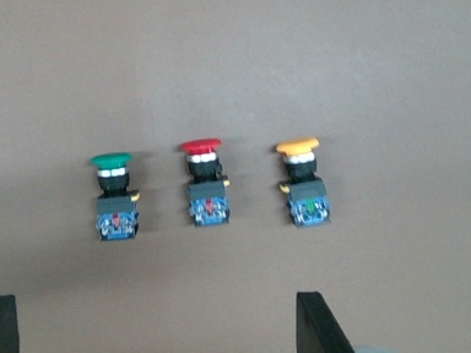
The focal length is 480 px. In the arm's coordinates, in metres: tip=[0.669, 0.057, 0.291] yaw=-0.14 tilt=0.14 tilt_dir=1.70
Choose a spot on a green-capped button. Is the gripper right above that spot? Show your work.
Green-capped button: pixel (115, 195)
Where the gripper would land: (186, 196)
Offset right in the image ~ -0.063 m
Offset up in the image ~ 0.005 m
Image right, in the arm's axes = (cos(yaw), sin(yaw)) = (cos(-0.14), sin(-0.14)) = (0.990, -0.140)
Image up, in the arm's axes = (-sin(yaw), cos(yaw)) = (0.140, 0.990)
Move = offset right * image right + offset up * image up = -0.063 * (0.990, -0.140) + 0.005 * (0.140, 0.990) = (-0.062, 0.014) m
Target = tip + move = (0.669, 0.057) + (-0.062, 0.014) = (0.607, 0.071) m
Length of the move = sqrt((-0.062)**2 + 0.014**2) = 0.064 m
Lined up (within 0.02 m)? 0.064 >= 0.02, so no
